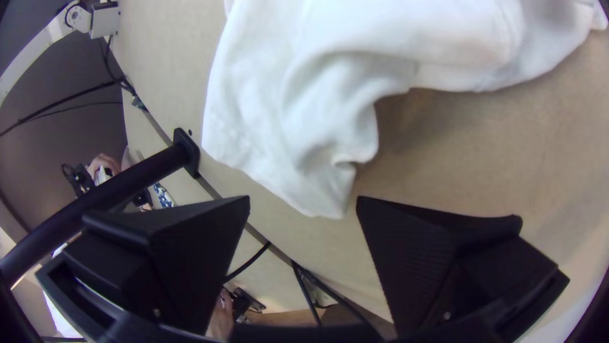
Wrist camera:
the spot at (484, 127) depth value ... 8.7 cm
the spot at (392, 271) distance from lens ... 7.5 cm
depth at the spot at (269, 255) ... 23.3 cm
